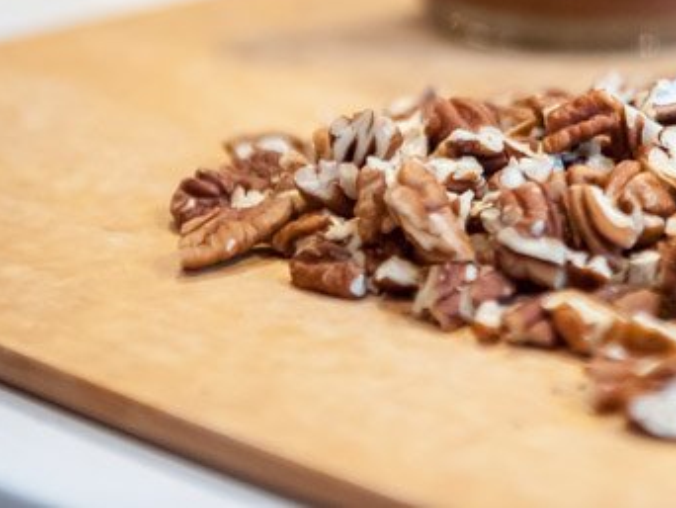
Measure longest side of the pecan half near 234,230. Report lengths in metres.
0.02 meters
